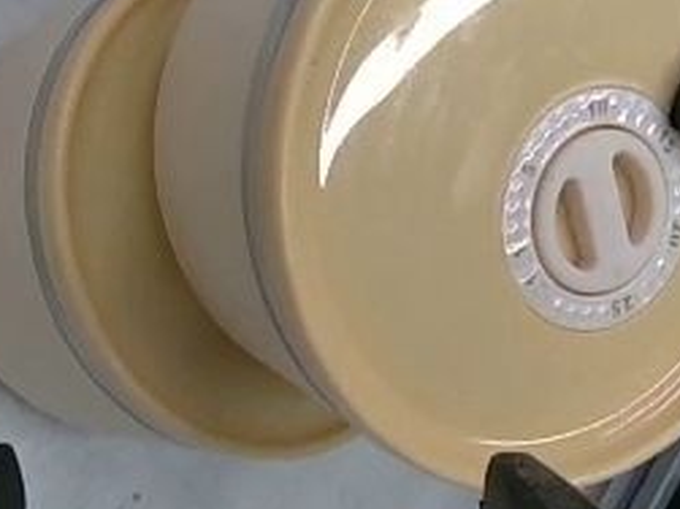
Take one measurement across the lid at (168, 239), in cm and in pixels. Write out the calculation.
Real span ~ 9.4 cm
Edges: (104, 2), (225, 449)
Span in the image = sqrt((225 - 104)**2 + (449 - 2)**2) = 463 px
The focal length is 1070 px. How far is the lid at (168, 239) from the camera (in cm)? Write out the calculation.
Depth = focal length * real span / span in the image = 1070 * 9.4 / 463 = 21.7 cm
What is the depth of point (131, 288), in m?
0.216
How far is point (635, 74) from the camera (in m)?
0.185
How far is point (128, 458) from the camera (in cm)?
29.7
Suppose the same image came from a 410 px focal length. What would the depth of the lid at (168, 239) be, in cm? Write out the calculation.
Depth = focal length * real span / span in the image = 410 * 9.4 / 463 = 8.3 cm
